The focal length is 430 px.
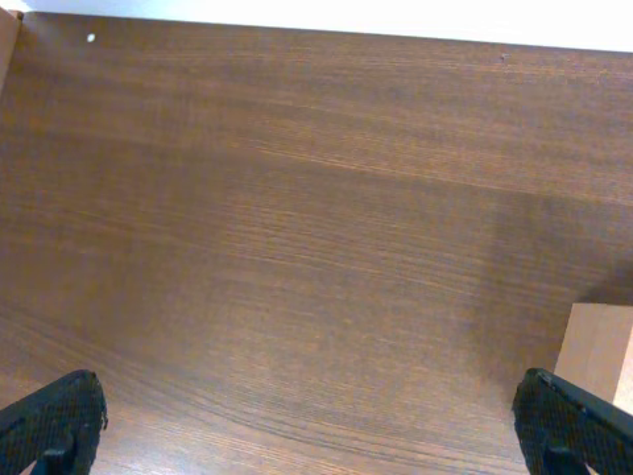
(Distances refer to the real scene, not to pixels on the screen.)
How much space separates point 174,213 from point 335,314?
7.91 inches

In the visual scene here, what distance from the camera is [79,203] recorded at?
474 mm

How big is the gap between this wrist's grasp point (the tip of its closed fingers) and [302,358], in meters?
0.328

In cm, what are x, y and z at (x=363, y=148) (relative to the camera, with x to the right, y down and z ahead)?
(4.7, -9.0, 43.4)

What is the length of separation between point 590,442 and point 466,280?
13.47 inches

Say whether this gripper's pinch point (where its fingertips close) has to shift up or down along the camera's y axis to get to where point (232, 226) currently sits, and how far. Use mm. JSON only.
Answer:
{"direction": "up", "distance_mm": 46}

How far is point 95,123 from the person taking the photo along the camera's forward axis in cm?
48.6

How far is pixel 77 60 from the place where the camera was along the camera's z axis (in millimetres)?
503

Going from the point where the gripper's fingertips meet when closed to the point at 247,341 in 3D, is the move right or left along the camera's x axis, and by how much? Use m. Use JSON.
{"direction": "left", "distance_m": 0.067}

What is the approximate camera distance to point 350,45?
45.3 centimetres

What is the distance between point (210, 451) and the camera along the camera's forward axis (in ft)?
1.352

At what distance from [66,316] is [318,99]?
0.356 metres

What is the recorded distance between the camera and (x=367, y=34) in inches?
17.77

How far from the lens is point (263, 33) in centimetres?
47.0

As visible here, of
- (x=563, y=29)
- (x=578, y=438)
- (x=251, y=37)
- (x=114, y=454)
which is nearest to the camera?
(x=578, y=438)

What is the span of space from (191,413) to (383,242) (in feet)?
0.831

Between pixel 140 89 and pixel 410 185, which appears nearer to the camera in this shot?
pixel 410 185

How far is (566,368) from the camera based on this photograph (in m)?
0.357

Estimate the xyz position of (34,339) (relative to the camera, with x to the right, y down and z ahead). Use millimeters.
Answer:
(-306, 111, 458)

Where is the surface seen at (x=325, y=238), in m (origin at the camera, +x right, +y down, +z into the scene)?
(0.008, 0.001, 0.426)

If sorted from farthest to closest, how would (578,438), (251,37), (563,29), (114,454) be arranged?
(251,37) → (114,454) → (563,29) → (578,438)

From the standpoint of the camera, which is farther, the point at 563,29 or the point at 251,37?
the point at 251,37

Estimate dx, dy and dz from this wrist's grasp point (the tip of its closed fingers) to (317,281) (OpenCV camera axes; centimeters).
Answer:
(0.3, 0.9, 32.6)

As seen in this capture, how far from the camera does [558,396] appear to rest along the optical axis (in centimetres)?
8.1

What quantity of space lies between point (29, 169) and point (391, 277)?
42.8 cm

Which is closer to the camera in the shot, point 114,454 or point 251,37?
point 114,454

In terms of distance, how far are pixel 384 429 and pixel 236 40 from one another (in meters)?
0.431
